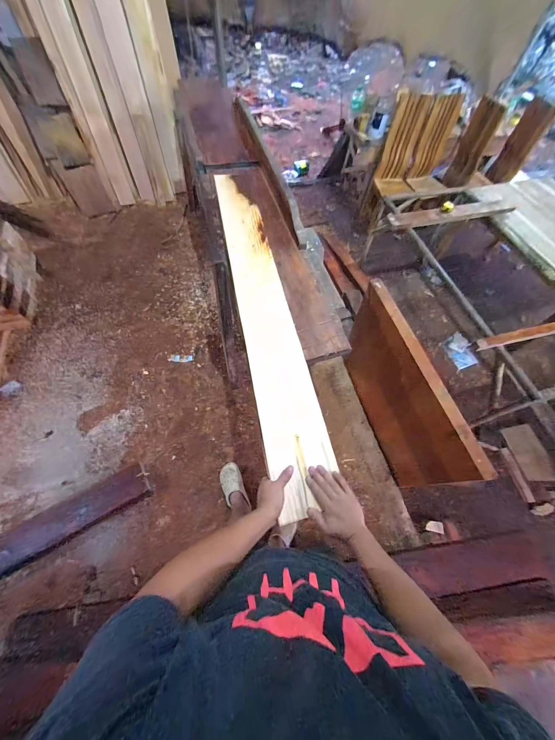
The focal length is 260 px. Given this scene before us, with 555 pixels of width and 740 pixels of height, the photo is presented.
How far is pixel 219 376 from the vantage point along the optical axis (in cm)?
152.6

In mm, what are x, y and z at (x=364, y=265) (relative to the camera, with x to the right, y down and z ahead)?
(844, -1019, 2548)

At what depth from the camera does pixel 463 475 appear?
79.7 cm

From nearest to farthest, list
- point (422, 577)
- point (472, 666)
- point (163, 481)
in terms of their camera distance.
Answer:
point (472, 666), point (422, 577), point (163, 481)

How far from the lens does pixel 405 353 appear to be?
94.9cm

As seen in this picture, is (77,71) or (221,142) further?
(77,71)

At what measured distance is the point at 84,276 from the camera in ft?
5.852

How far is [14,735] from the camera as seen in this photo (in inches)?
33.74

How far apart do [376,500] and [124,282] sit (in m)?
2.008

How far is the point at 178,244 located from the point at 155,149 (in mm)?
699

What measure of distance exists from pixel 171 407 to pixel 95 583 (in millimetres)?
785

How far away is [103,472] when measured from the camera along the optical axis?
1.274 m

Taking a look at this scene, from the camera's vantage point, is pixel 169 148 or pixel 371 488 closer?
pixel 371 488

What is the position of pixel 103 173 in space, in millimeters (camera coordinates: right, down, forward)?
(-1264, -1433, 1910)

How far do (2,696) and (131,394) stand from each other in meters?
1.119

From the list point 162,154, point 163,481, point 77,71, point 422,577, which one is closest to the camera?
point 422,577

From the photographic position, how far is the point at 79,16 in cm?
144.6

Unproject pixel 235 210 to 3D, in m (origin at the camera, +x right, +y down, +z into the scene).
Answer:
(-0.170, -0.643, 1.055)

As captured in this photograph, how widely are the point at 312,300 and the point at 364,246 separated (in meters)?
1.853

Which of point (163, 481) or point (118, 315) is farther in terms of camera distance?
point (118, 315)

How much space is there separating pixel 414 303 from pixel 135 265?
2.350m

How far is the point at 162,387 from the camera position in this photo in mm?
1500

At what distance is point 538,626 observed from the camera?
90.7cm
